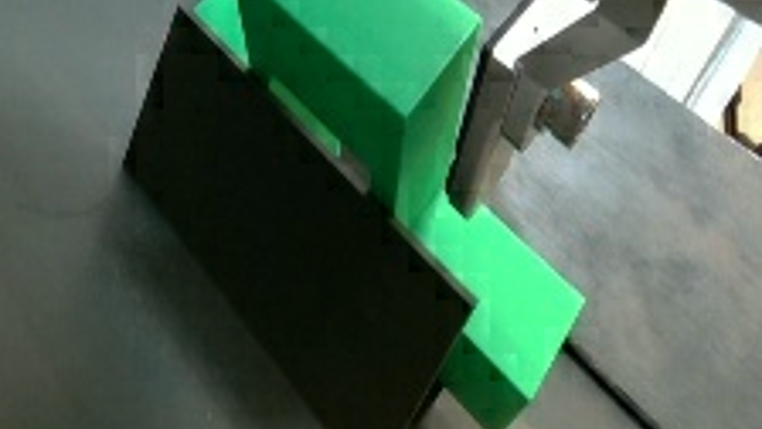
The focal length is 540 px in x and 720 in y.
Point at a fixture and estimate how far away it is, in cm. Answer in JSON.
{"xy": [297, 260], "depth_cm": 15.7}
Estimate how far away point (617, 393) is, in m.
0.320
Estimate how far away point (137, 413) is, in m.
0.120
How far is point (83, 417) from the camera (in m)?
0.111
